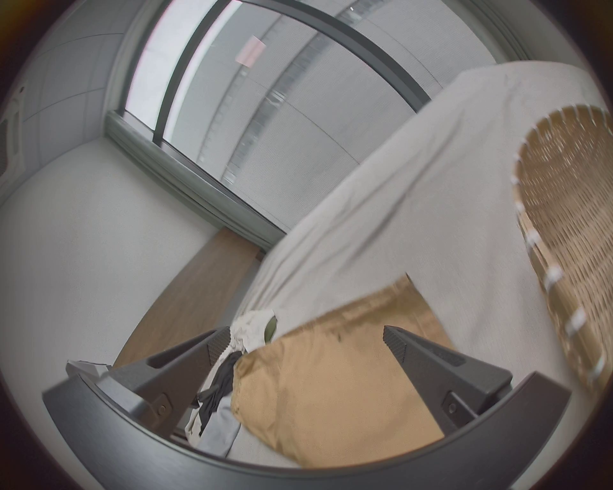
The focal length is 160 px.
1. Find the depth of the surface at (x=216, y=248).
121 cm.
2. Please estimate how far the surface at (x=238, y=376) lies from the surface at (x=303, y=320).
23 cm.
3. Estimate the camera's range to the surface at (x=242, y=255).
132 cm.
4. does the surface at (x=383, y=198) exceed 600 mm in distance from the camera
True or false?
False.
